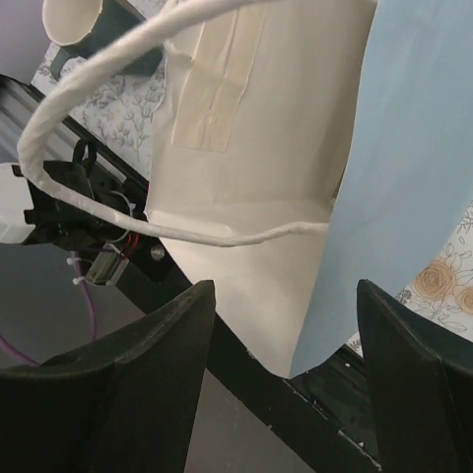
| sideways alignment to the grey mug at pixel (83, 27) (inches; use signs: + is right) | -8.6 |
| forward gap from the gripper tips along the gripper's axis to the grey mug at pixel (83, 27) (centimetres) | 35.3 |
